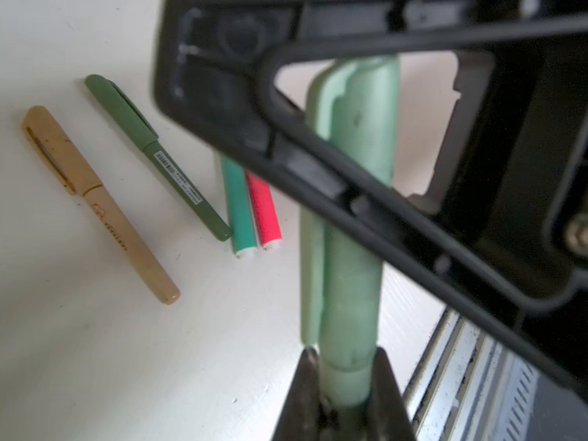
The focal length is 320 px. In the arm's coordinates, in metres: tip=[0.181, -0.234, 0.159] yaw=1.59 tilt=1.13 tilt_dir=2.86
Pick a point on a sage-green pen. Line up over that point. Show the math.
Sage-green pen: pixel (107, 92)
Spot straight below the gripper: (218, 384)
Error right in the image ≈ -0.110 m
Error up in the image ≈ 0.156 m
Image right, in the arm's axes = (cos(yaw), sin(yaw)) = (cos(1.59), sin(1.59)) = (-0.019, 1.000)
Image up, in the arm's axes = (-sin(yaw), cos(yaw)) = (-1.000, -0.019)
Move = error right × image right + error up × image up = -0.110 × (-0.019, 1.000) + 0.156 × (-1.000, -0.019) = (-0.154, -0.113) m
New position = tip + move = (0.181, -0.234) + (-0.154, -0.113) = (0.027, -0.347) m
Length of the move = √((-0.154)² + (-0.113)²) = 0.191 m
Lined up to begin with (within 0.02 m)? 0.191 ≥ 0.02, so no
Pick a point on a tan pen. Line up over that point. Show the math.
Tan pen: pixel (45, 135)
Spot straight below the gripper: (218, 384)
Error right in the image ≈ -0.127 m
Error up in the image ≈ 0.115 m
Image right, in the arm's axes = (cos(yaw), sin(yaw)) = (cos(1.59), sin(1.59)) = (-0.019, 1.000)
Image up, in the arm's axes = (-sin(yaw), cos(yaw)) = (-1.000, -0.019)
Move = error right × image right + error up × image up = -0.127 × (-0.019, 1.000) + 0.115 × (-1.000, -0.019) = (-0.113, -0.129) m
New position = tip + move = (0.181, -0.234) + (-0.113, -0.129) = (0.068, -0.363) m
Length of the move = √((-0.113)² + (-0.129)²) = 0.171 m
Lined up to begin with (within 0.02 m)? 0.171 ≥ 0.02, so no
